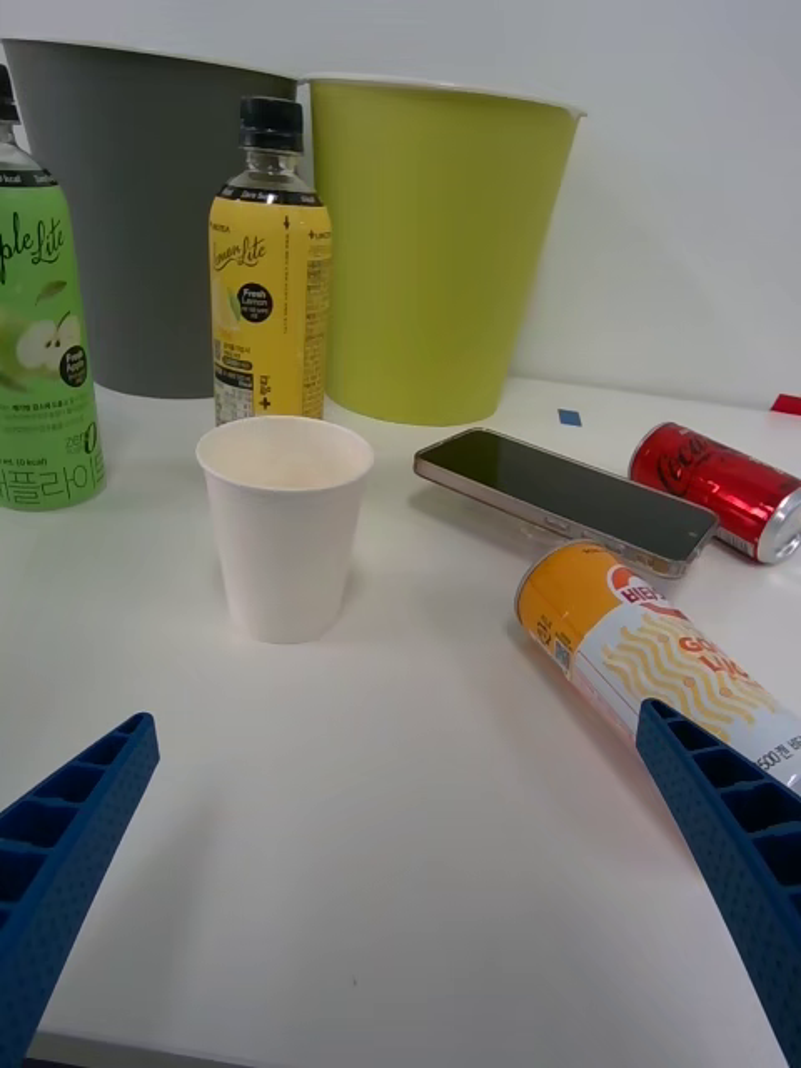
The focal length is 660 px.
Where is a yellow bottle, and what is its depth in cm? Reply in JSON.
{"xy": [267, 246], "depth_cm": 31.9}
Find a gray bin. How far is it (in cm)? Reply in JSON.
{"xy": [141, 164], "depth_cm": 41.9}
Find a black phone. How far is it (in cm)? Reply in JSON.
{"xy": [658, 531], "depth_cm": 33.3}
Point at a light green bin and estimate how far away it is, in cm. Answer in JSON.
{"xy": [441, 227], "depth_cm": 44.3}
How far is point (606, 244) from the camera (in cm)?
60.0
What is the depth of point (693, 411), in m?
0.638
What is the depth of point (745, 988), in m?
0.185
